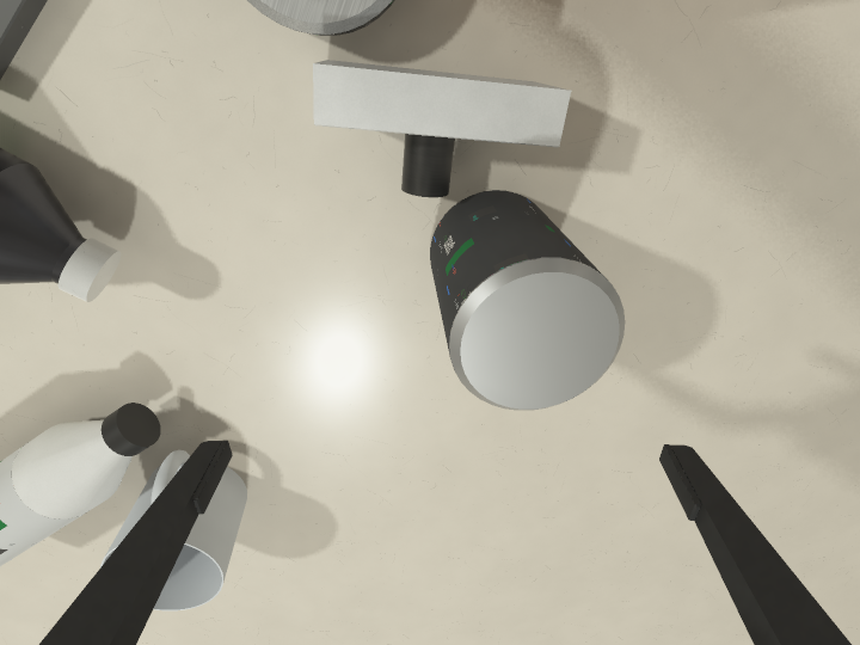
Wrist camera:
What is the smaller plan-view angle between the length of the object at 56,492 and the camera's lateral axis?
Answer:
33 degrees
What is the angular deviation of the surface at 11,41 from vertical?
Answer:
0 degrees
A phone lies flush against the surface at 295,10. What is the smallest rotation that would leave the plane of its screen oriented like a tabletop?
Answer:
0 degrees
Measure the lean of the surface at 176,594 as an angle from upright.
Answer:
1 degree
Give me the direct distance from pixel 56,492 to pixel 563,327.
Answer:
30.5 centimeters
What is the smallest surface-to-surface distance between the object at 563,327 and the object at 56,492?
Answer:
20.0 centimeters
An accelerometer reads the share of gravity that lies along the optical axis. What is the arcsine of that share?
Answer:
60 degrees
